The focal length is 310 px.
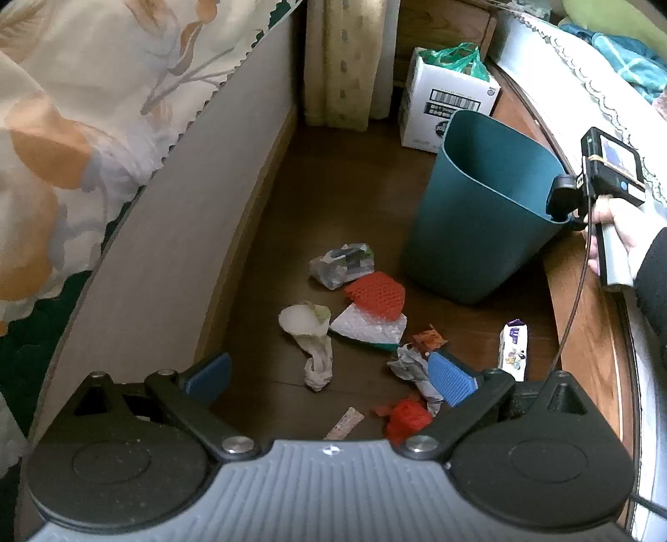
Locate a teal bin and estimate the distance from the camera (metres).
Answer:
(480, 209), 0.371 metres

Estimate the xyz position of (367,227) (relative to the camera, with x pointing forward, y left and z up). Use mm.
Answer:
(640, -72, 106)

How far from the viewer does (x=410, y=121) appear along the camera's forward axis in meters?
0.72

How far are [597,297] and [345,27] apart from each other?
705mm

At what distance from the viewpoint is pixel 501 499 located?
3.7 centimetres

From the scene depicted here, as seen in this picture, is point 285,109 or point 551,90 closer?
point 551,90

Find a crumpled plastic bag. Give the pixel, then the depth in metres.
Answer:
(342, 265), 0.548 metres

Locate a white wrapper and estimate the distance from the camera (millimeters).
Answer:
(371, 327), 524 millimeters

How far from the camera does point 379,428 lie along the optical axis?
444 mm

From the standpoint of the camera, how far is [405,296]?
1.853ft

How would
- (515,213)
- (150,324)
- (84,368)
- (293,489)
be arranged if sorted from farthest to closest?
1. (515,213)
2. (150,324)
3. (84,368)
4. (293,489)

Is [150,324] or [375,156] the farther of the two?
[375,156]

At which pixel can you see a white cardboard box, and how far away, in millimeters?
(442, 104), 664 millimeters

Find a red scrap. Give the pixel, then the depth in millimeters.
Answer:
(407, 419), 417 millimeters

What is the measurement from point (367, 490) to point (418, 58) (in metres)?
0.83

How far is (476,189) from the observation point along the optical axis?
351 mm

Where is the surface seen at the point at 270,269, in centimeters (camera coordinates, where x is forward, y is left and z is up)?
(56.8, 11.8, 1.4)

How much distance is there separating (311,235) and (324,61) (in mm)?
429

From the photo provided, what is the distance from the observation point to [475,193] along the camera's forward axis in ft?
1.17

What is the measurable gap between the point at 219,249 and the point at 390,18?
0.70 m

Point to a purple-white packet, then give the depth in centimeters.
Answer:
(515, 346), 47.7 centimeters

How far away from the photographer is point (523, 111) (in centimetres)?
53.7

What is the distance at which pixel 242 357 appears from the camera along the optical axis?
18.89 inches
